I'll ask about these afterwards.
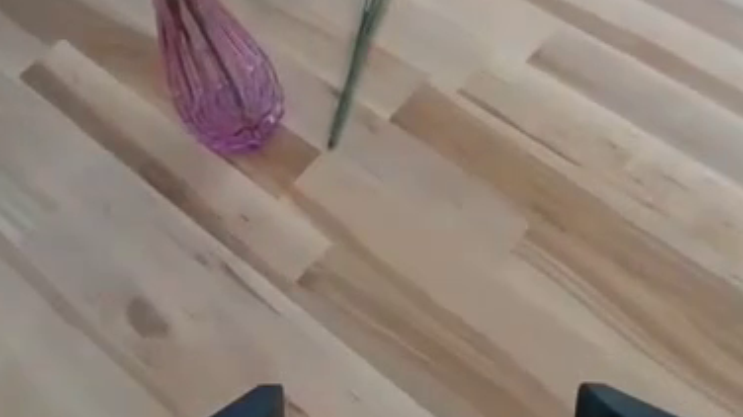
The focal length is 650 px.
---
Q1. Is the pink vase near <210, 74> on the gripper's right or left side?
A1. left

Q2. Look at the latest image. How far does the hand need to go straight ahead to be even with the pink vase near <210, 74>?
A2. 30.3 centimetres

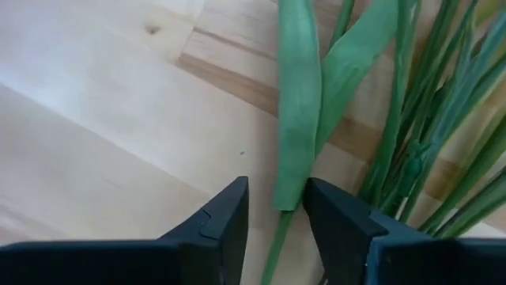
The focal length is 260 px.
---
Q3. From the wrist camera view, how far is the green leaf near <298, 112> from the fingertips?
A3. 3.5 centimetres

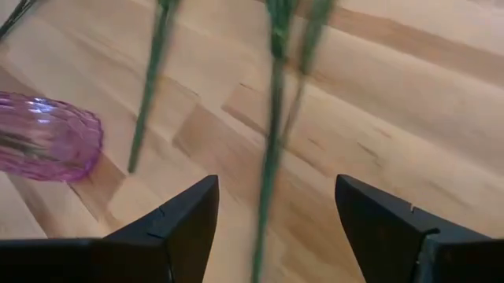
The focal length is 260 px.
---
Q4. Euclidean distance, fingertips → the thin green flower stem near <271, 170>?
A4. 6.3 centimetres

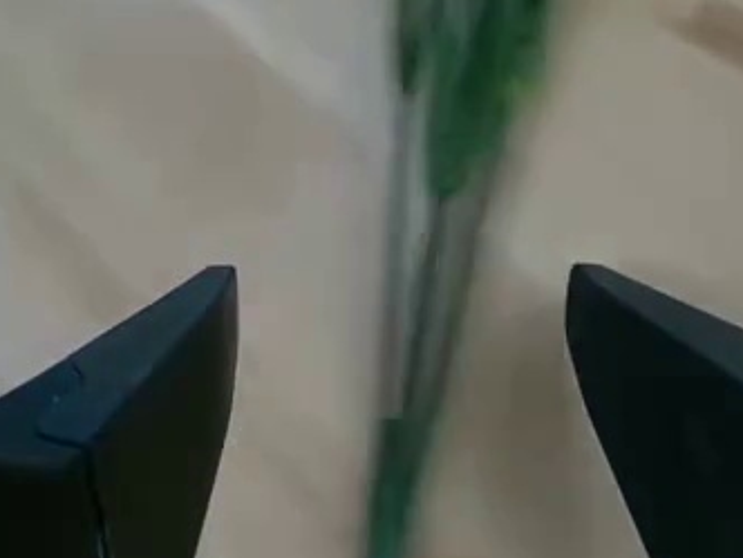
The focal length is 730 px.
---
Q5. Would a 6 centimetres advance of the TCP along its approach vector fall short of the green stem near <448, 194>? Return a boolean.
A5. false

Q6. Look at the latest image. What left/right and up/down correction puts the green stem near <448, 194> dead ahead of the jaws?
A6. 0.9 centimetres right; 0.5 centimetres up

